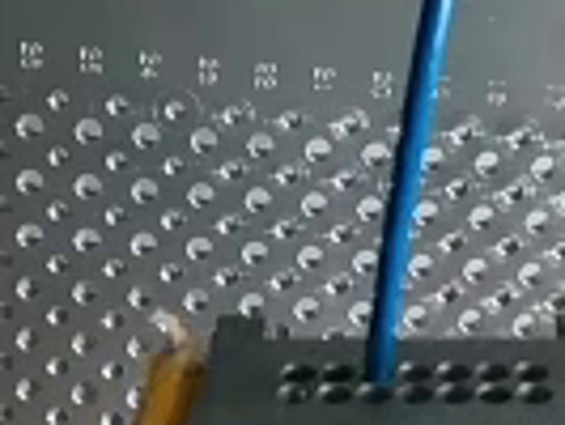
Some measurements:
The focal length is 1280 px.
The spot at (295, 223) has a depth from the camera of 45.8 cm.
Measured from the camera, the spot at (545, 44) is 43.0 cm away.
The camera sees the spot at (125, 112) at a depth of 44.9 cm.
The distance from the camera to the spot at (27, 10) is 44.0 cm.
The camera sees the spot at (104, 299) at a depth of 47.0 cm.
Judging by eye, the spot at (486, 14) is 42.8 cm from the camera.
The camera is separated from the spot at (206, 274) by 46.4 cm.
